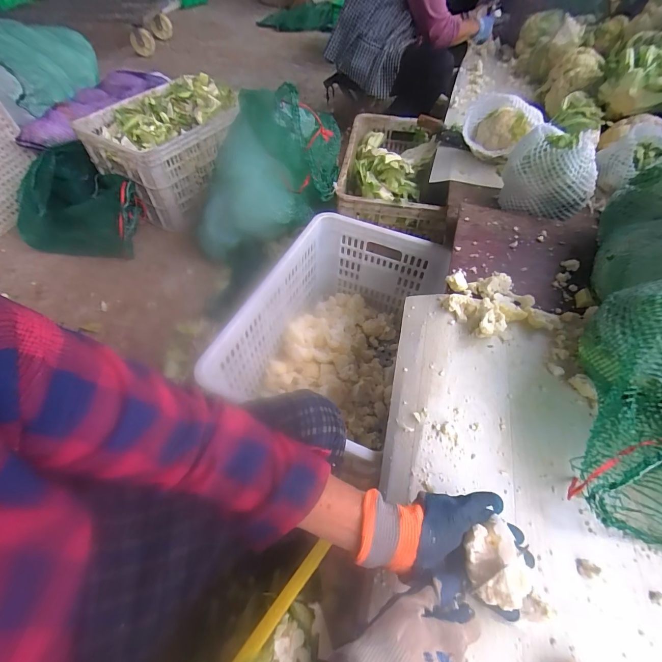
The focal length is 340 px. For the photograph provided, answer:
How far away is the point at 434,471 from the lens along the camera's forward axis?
450 millimetres

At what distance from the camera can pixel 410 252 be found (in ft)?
2.917

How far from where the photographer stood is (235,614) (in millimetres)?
652

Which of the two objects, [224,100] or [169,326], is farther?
[224,100]

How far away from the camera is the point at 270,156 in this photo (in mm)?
979

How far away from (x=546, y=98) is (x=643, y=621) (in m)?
1.399

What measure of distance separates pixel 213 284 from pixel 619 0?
65.13 inches

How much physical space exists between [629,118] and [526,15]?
735mm

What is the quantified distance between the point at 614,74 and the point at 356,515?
1235mm

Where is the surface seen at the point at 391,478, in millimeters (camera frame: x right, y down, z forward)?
(82, 200, 459)

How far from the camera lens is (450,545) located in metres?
0.328

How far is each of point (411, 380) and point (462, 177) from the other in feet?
2.357

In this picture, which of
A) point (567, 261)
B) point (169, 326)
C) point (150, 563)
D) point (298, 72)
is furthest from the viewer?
point (298, 72)

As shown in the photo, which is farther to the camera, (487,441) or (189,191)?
(189,191)

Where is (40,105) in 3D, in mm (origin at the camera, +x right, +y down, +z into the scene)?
(-1008, -784, 1176)

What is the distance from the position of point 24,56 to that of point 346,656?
1.791m

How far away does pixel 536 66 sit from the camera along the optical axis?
1310mm

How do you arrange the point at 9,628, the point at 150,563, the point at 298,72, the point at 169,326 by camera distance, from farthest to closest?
the point at 298,72
the point at 169,326
the point at 150,563
the point at 9,628

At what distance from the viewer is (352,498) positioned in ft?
1.116

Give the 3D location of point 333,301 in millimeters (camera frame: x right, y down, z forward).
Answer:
(7, -94, 1090)

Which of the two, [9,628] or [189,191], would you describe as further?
[189,191]

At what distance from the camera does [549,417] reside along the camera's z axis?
19.37 inches

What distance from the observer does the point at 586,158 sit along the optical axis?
0.702 m
